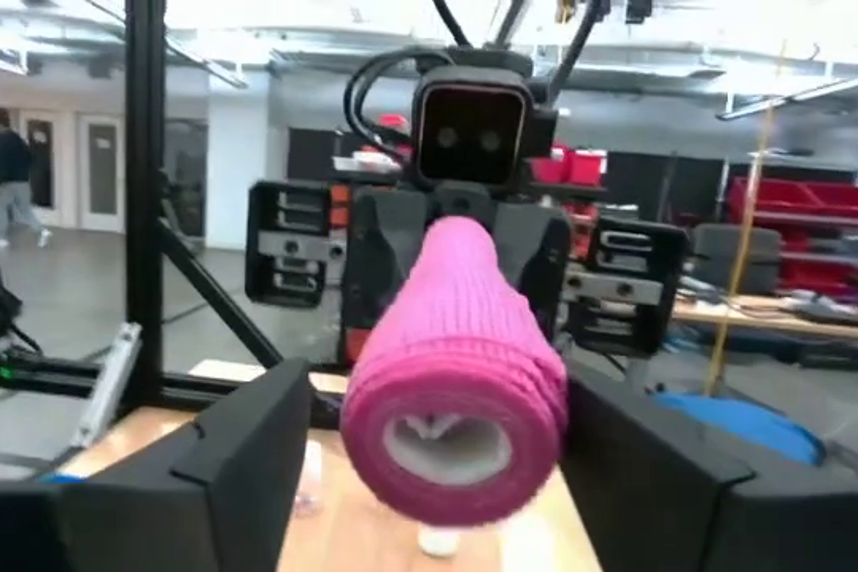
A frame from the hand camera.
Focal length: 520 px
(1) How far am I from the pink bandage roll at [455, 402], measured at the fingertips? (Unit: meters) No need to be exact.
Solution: I estimate 0.03 m.
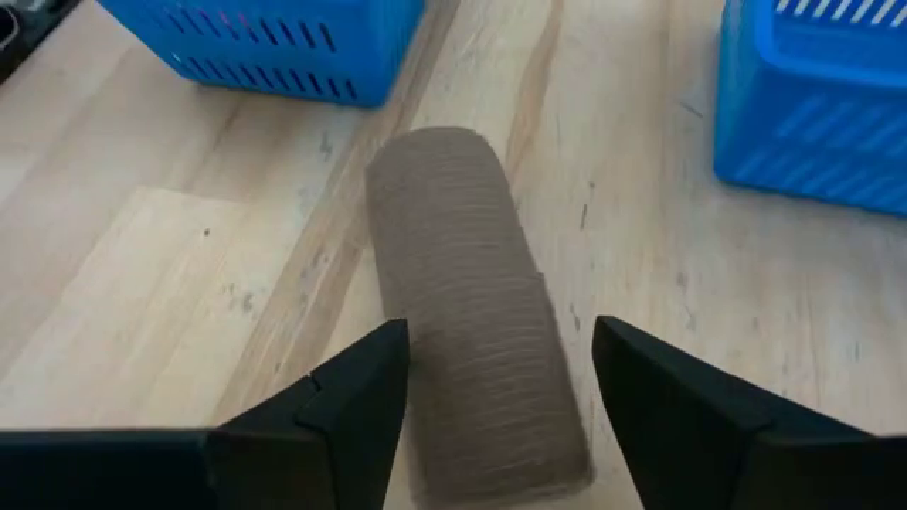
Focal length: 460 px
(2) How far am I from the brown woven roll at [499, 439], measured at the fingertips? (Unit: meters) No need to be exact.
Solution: I estimate 0.02 m.
